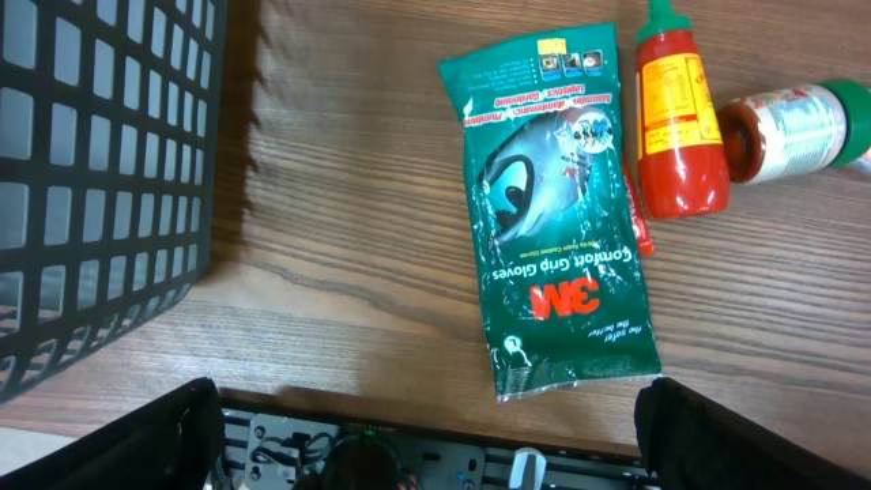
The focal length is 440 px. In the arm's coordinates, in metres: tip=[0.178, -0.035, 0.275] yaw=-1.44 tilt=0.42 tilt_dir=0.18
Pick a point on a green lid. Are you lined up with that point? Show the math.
Green lid: pixel (663, 21)
Where the gripper would land: (441, 271)
Error right in the image ≈ 0.167 m
Error up in the image ≈ 0.198 m
Image right, in the arm's axes = (cos(yaw), sin(yaw)) = (cos(-1.44), sin(-1.44)) = (0.130, -0.991)
Image up, in the arm's axes = (-sin(yaw), cos(yaw)) = (0.991, 0.130)
Move = error right * image right + error up * image up = 0.167 * (0.130, -0.991) + 0.198 * (0.991, 0.130) = (0.218, -0.140) m
Goal = tip + move = (0.178, -0.035) + (0.218, -0.140) = (0.396, -0.175) m
Distance to move = sqrt(0.218^2 + (-0.140)^2) = 0.259 m
Lined up (within 0.02 m)? 0.259 >= 0.02, so no
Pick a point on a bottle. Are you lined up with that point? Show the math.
Bottle: pixel (682, 155)
Where the gripper would land: (441, 271)
Error right in the image ≈ 0.176 m
Error up in the image ≈ 0.093 m
Image right, in the arm's axes = (cos(yaw), sin(yaw)) = (cos(-1.44), sin(-1.44)) = (0.130, -0.991)
Image up, in the arm's axes = (-sin(yaw), cos(yaw)) = (0.991, 0.130)
Move = error right * image right + error up * image up = 0.176 * (0.130, -0.991) + 0.093 * (0.991, 0.130) = (0.115, -0.162) m
Goal = tip + move = (0.178, -0.035) + (0.115, -0.162) = (0.293, -0.197) m
Distance to move = sqrt(0.115^2 + (-0.162)^2) = 0.199 m
Lined up (within 0.02 m)? 0.199 >= 0.02, so no
